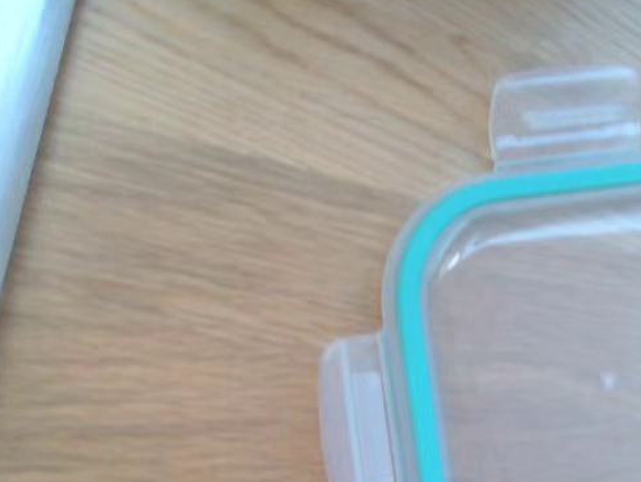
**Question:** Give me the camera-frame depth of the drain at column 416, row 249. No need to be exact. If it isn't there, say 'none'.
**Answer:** none

